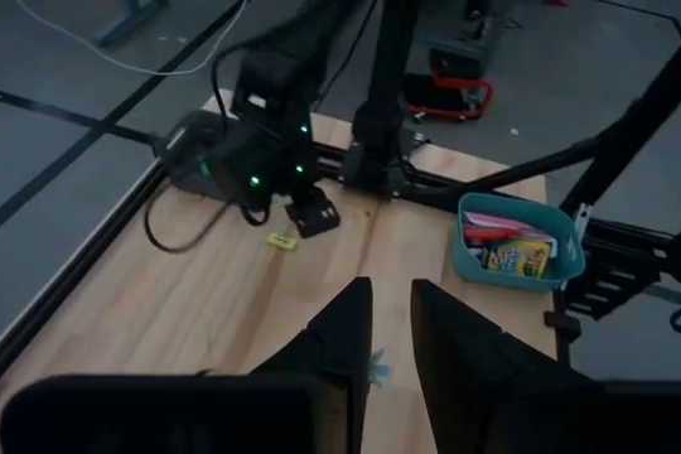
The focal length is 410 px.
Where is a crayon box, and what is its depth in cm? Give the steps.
Position in the image: (517, 257)
Edges: (514, 273), (519, 238)
Size in pixels = √((519 - 514)² + (273 - 238)²) = 35 px
Real size ≈ 5.8 cm
Depth = focal length × real size / size in pixels = 410 × 5.8 / 35 = 67.9 cm
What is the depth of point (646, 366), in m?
1.60
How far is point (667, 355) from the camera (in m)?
1.65
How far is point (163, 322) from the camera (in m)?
0.58
